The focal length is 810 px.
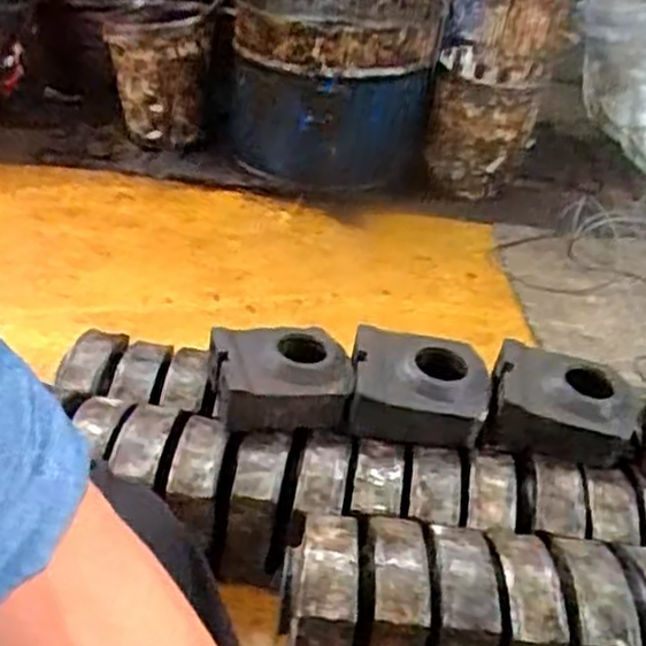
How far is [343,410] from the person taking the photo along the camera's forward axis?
3.659 feet

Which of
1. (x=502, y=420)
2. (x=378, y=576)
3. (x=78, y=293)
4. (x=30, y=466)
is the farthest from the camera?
(x=78, y=293)

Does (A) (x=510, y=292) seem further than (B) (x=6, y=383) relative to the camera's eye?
Yes

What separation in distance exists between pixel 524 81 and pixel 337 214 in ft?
2.55

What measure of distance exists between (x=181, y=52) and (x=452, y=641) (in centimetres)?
201.0

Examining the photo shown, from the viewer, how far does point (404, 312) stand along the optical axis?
1.83m

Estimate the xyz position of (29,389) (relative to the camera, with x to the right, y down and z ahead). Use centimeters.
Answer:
(-12.0, 2.7, 32.5)

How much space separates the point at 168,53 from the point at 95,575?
2.35 metres

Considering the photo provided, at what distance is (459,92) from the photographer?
227.8cm

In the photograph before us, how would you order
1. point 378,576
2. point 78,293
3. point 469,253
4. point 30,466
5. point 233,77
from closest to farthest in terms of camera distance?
point 30,466 → point 378,576 → point 78,293 → point 469,253 → point 233,77

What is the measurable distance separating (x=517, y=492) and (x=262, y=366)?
387 millimetres

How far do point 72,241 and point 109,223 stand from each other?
0.331ft

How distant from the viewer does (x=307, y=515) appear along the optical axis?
1.00 m

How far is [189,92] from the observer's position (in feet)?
8.15

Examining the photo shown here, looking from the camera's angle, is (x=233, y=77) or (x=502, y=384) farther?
(x=233, y=77)

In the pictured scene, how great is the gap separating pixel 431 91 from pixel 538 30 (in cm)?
46.7

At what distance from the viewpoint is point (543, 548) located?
0.97 meters

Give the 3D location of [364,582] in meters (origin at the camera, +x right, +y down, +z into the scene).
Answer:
(0.049, 0.304, 0.935)

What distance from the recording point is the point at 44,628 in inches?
12.26

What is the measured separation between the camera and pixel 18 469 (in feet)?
0.99

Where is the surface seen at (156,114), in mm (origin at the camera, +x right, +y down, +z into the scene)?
(-527, -657, 2591)

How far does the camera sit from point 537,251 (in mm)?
2189

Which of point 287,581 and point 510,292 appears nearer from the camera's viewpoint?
point 287,581
